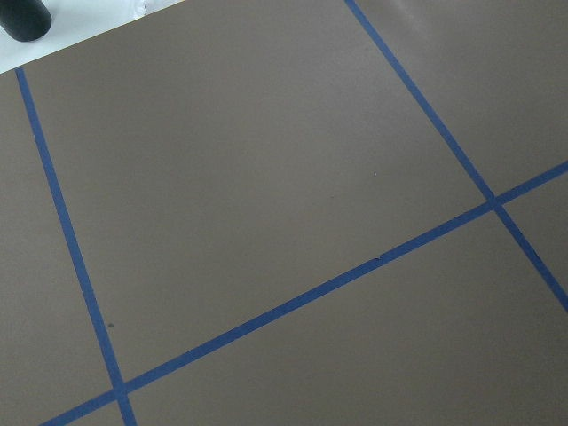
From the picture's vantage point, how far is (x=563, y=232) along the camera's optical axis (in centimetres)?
41.3

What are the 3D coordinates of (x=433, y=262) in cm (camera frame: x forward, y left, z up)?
(40.8, -14.8, -4.7)

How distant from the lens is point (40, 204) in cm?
44.3

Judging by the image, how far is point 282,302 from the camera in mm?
400

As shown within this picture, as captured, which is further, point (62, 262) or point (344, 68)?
point (344, 68)

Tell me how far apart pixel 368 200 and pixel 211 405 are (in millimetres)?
250

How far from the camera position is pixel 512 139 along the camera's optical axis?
0.448 m

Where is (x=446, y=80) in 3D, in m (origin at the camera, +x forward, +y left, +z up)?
(0.475, -0.188, 0.155)

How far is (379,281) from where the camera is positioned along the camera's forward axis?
404 mm

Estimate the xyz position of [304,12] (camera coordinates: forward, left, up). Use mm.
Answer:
(514, -26, 252)

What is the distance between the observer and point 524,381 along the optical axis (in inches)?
14.56

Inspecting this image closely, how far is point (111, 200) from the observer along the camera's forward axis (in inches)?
17.38

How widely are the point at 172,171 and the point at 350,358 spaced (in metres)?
0.266

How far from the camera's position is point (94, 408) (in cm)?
37.5

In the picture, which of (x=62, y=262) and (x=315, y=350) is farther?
(x=62, y=262)

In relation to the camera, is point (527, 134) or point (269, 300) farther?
point (527, 134)

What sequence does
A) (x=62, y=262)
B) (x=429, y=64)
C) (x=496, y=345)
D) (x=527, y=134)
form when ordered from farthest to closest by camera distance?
(x=429, y=64), (x=527, y=134), (x=62, y=262), (x=496, y=345)

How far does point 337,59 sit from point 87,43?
31.0 centimetres

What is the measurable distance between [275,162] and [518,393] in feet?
1.047

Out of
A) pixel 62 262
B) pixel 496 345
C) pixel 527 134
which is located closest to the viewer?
pixel 496 345

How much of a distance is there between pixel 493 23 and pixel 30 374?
0.635 meters

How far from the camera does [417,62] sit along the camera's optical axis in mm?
484

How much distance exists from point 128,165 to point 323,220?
223 mm
